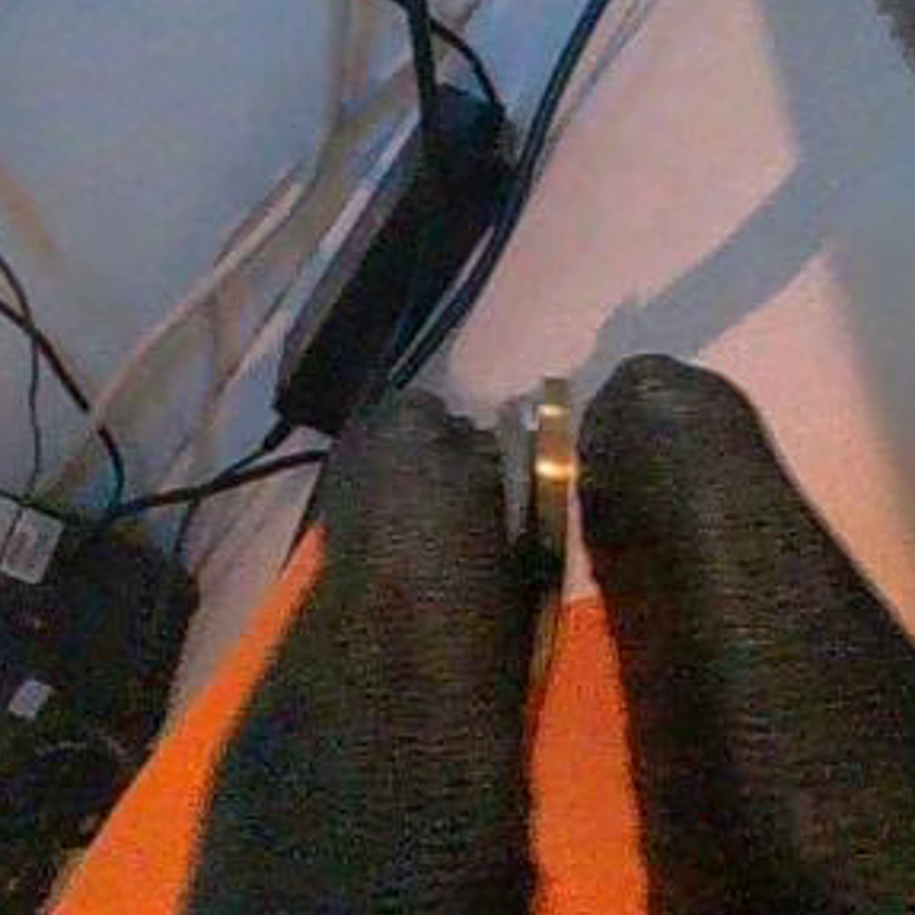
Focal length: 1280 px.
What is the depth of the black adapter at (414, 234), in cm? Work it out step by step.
Real size ~ 13.5 cm
Opposite edges: (299, 425), (493, 106)
Size in the image = sqrt((493 - 299)**2 + (425 - 106)**2) = 373 px
Depth = focal length * real size / size in the image = 1280 * 13.5 / 373 = 46.3 cm
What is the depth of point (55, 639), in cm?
52.0
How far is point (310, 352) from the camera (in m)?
0.46
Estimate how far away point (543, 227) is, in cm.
38.0
